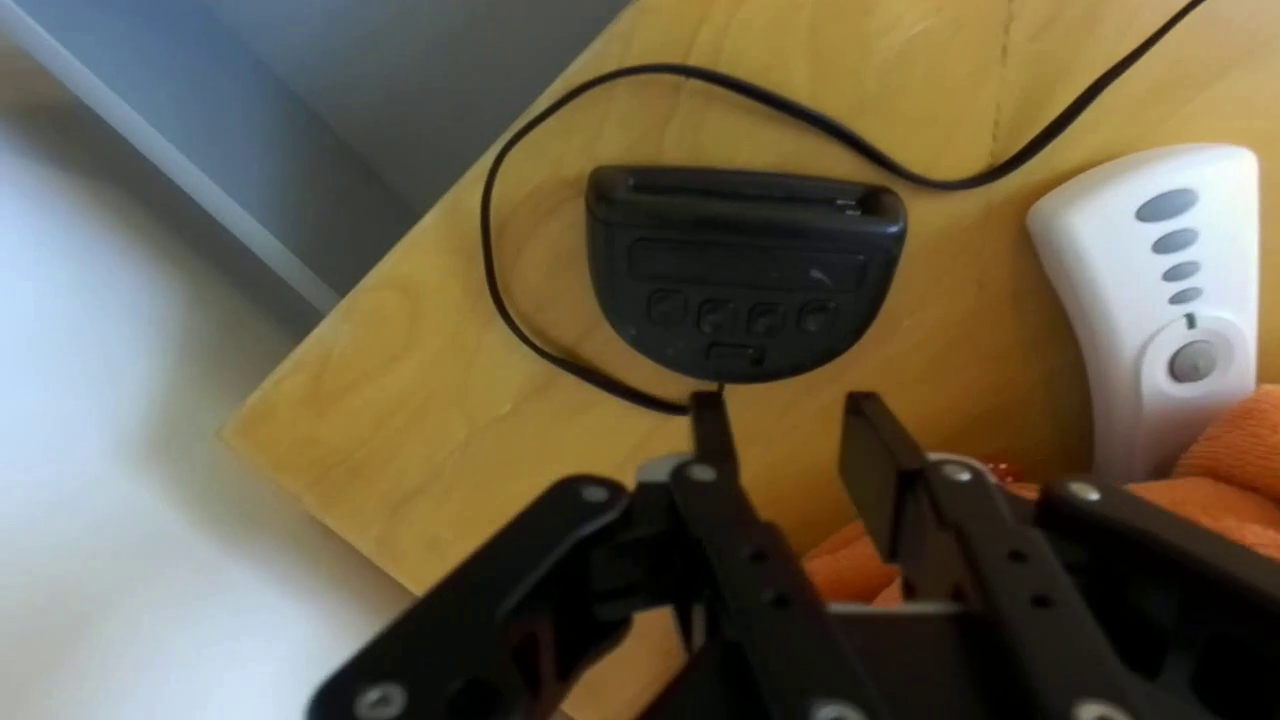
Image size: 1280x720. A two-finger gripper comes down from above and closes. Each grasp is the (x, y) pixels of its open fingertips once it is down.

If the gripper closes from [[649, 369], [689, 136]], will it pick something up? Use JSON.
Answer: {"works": true}

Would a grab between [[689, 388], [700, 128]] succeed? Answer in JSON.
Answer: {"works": true}

